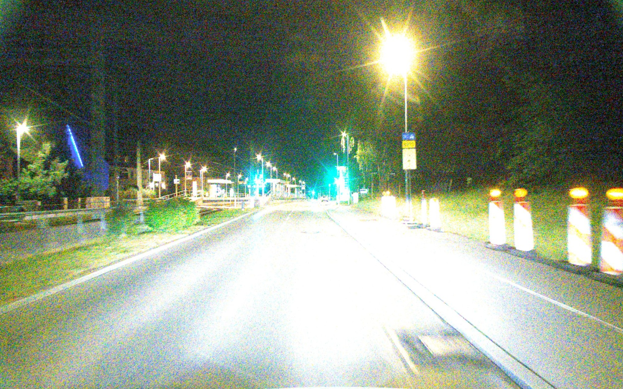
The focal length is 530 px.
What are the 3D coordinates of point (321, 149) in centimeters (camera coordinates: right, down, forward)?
(148, -626, 7722)

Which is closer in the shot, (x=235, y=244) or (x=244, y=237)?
(x=235, y=244)

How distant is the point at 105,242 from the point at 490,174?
3346 cm

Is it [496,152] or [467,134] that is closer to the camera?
[496,152]

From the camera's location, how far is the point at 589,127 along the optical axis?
1992 cm

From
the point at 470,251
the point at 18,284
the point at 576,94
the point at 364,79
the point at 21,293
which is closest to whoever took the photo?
the point at 21,293

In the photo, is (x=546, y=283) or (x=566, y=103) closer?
(x=546, y=283)

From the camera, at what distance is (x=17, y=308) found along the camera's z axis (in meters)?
6.92

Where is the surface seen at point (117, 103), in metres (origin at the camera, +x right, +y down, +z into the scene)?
(-5.78, -2.59, 15.75)

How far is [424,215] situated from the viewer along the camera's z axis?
21643 mm

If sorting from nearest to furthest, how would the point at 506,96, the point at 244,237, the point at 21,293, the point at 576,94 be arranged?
the point at 21,293, the point at 244,237, the point at 576,94, the point at 506,96

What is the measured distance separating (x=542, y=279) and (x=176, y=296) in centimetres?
609

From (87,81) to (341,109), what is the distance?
2724cm

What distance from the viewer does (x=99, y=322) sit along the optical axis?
6381 millimetres

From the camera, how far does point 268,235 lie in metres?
19.9

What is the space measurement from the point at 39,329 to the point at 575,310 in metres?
6.44

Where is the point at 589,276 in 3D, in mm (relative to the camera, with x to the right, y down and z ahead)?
(4757, 1343, 9011)

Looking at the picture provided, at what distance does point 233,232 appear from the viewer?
70.6ft

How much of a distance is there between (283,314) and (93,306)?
8.52 feet

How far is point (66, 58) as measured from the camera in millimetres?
15683

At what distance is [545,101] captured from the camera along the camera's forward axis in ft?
73.8

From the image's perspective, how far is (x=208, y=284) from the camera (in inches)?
359

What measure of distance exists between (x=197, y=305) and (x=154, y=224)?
38.9 feet
